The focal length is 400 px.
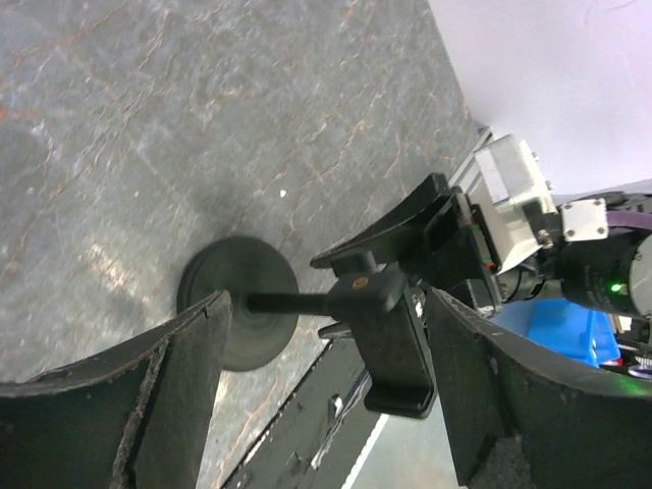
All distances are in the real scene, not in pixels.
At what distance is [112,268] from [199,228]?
0.072m

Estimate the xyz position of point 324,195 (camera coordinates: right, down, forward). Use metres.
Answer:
(-0.008, -0.054, 0.426)

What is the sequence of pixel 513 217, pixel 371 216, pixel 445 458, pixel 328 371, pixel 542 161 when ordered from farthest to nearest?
1. pixel 542 161
2. pixel 445 458
3. pixel 371 216
4. pixel 328 371
5. pixel 513 217

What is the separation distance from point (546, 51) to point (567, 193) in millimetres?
272

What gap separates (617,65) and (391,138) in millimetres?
379

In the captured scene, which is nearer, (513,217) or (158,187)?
(513,217)

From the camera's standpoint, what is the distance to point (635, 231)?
23.6 cm

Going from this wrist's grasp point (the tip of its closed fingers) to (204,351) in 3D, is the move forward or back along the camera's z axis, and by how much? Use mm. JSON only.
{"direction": "back", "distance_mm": 35}

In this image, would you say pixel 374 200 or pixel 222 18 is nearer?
pixel 222 18

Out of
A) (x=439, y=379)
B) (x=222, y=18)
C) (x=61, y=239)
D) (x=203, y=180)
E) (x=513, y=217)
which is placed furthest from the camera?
(x=222, y=18)

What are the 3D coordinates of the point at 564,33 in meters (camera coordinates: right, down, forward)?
(0.355, -0.324, 0.601)

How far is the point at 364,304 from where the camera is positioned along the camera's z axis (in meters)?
0.176

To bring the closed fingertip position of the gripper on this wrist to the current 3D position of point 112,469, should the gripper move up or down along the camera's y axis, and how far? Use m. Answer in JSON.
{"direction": "down", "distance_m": 0.021}

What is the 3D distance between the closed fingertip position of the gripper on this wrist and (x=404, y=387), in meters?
0.086

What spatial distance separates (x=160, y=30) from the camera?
31.4cm

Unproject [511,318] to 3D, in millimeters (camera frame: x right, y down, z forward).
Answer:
(332, 134, 732)

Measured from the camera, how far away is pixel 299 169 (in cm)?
40.4

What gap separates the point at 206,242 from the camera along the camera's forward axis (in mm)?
324

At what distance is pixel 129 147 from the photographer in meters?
0.289

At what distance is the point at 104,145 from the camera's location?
0.276 meters

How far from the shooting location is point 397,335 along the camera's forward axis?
0.626 ft

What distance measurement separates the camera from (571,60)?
0.619 metres

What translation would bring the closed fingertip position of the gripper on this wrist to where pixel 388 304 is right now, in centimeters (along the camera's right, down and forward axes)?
(2.6, 0.6, 2.2)

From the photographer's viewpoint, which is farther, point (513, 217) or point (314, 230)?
point (314, 230)

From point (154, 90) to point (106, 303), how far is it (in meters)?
0.164

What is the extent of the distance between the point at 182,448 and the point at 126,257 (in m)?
0.215

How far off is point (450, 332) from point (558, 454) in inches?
2.03
